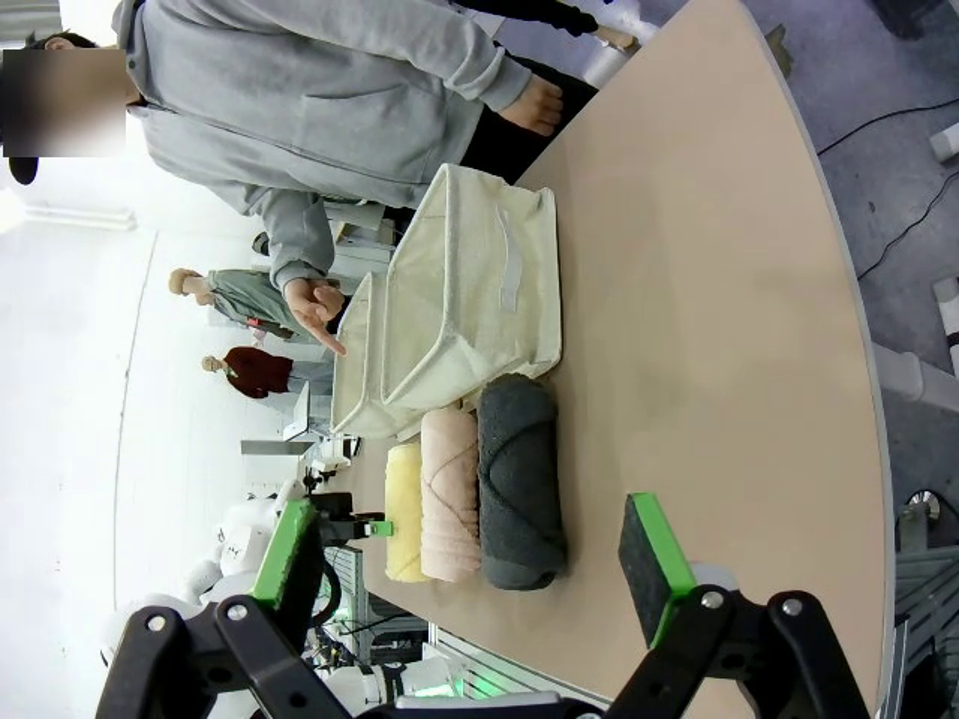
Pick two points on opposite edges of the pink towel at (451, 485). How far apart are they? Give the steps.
Real size: about 21.3 cm
Endpoints: (451, 409), (451, 580)
Apparent size = 580 - 409 = 171 px
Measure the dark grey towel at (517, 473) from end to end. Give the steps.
Real size: about 20.6 cm
Endpoints: (511, 375), (526, 588)
Apparent size = sqrt((526 - 511)^2 + (588 - 375)^2) = 214 px
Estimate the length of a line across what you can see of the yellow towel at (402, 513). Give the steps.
Real size: about 20.8 cm
Endpoints: (399, 446), (407, 582)
Apparent size = sqrt((407 - 399)^2 + (582 - 446)^2) = 136 px
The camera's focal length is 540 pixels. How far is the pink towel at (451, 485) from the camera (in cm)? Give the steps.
Distance from the camera = focal length * real size / apparent size = 540 * 21.3 / 171 = 67.3 cm
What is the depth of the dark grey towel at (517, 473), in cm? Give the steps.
Distance from the camera = focal length * real size / apparent size = 540 * 20.6 / 214 = 52.0 cm
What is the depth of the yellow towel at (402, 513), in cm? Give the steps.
Distance from the camera = focal length * real size / apparent size = 540 * 20.8 / 136 = 82.6 cm
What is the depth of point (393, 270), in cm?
78.9
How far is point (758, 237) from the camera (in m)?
0.336
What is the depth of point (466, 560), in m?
0.638
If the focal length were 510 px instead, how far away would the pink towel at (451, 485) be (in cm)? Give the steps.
Distance from the camera = focal length * real size / apparent size = 510 * 21.3 / 171 = 63.5 cm
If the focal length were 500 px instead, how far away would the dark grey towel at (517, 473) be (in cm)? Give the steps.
Distance from the camera = focal length * real size / apparent size = 500 * 20.6 / 214 = 48.1 cm
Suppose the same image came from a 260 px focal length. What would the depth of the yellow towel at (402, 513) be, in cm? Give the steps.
Distance from the camera = focal length * real size / apparent size = 260 * 20.8 / 136 = 39.8 cm
